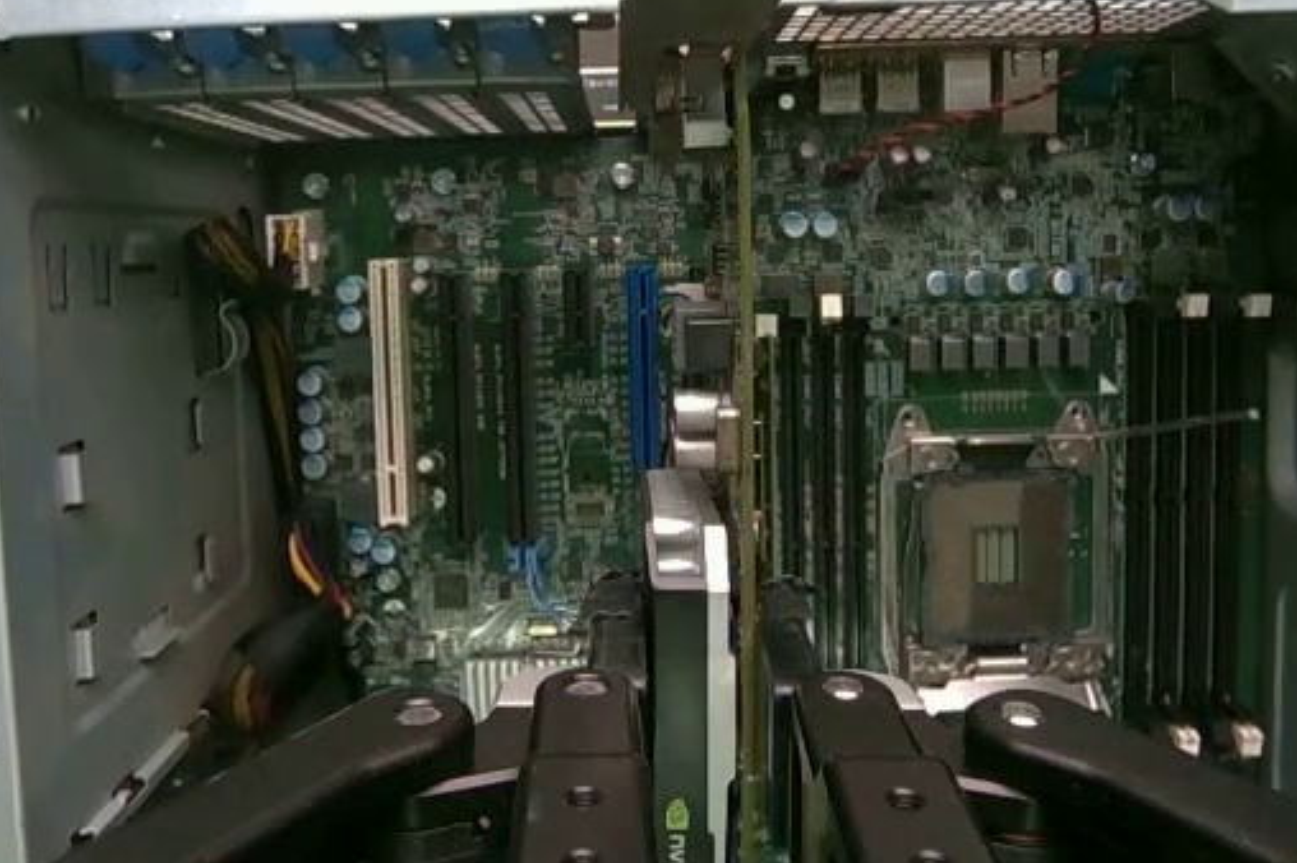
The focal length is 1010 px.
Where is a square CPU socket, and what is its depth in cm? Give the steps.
Position in the image: (991, 527)
Endpoints: (995, 476), (995, 642)
Apparent span = 642 − 476 = 166 px
Real span ≈ 5.6 cm
Depth = focal length × real span ÷ apparent span = 1010 × 5.6 ÷ 166 = 34.1 cm
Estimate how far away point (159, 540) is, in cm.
25.3
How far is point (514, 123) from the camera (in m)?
0.29
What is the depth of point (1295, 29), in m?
0.24
